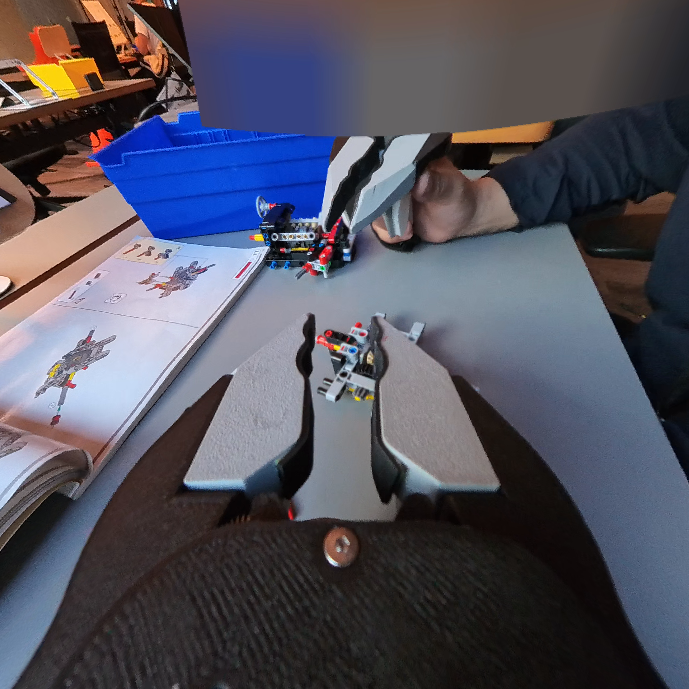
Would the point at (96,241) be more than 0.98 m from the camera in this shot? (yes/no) no
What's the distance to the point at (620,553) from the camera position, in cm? 13.8 cm
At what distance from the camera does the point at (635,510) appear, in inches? 5.9 in
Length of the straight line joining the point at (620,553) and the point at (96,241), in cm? 59.4 cm
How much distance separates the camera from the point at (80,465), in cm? 17.3 cm
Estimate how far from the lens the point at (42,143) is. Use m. 1.364 m
